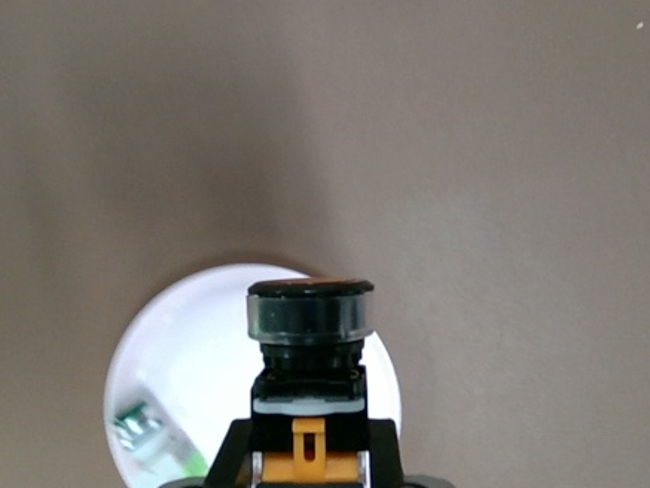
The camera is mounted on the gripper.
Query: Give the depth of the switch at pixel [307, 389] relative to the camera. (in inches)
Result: approx. 5.6in
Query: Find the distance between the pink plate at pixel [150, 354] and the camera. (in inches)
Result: approx. 14.7in
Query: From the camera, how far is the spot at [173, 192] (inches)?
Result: approx. 14.8in
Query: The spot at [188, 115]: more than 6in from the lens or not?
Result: yes
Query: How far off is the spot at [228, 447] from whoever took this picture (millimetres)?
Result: approx. 144mm
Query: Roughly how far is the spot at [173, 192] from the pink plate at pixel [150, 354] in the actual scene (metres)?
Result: approx. 0.105m
